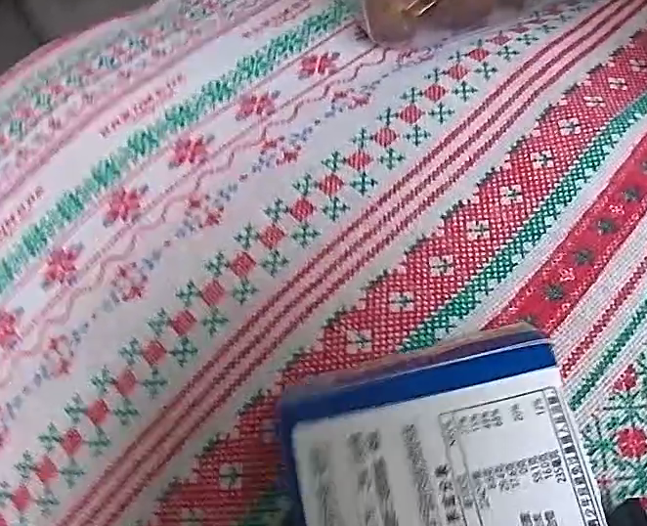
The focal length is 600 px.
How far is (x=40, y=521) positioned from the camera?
0.141 m

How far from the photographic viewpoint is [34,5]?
21.33 inches

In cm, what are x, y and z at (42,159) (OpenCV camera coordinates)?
(-12.3, -4.8, 23.7)

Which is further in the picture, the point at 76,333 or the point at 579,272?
the point at 76,333

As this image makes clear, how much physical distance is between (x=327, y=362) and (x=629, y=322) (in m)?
0.074

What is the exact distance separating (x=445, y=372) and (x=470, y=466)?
0.063 ft

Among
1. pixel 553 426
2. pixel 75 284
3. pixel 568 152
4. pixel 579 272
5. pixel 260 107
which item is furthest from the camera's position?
pixel 260 107

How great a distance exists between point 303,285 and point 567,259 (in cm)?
6.9

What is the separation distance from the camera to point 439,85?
7.61 inches

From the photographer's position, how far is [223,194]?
0.618ft

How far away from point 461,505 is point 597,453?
0.039m

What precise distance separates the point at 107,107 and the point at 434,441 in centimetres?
21.0

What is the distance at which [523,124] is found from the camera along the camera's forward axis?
0.572ft

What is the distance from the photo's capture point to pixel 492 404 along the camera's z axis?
106 millimetres

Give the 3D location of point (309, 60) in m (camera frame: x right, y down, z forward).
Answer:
(-0.008, -0.078, 0.224)

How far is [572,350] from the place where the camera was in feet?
0.428

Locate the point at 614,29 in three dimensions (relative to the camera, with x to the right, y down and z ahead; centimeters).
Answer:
(9.9, -9.0, 19.1)

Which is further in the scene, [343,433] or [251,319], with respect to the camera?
[251,319]

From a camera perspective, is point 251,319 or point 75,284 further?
point 75,284

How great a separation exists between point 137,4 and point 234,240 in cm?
59.4

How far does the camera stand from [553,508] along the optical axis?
0.092 metres

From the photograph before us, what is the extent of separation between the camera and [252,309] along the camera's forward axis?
16.0 cm

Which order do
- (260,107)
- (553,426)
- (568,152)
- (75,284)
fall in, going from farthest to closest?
(260,107), (75,284), (568,152), (553,426)
